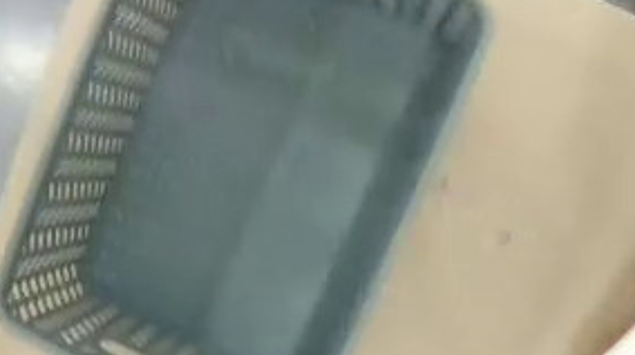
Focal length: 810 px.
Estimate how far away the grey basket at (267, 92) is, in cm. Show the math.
Actual span ≈ 24.3 cm
Opposite edges: (74, 91), (395, 233)
Span in pixels = sqrt((395 - 74)^2 + (233 - 91)^2) = 351 px
Depth = focal length * actual span / span in pixels = 810 * 24.3 / 351 = 56.1 cm
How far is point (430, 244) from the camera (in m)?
0.575
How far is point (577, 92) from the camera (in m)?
0.547
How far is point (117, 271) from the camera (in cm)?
61.7
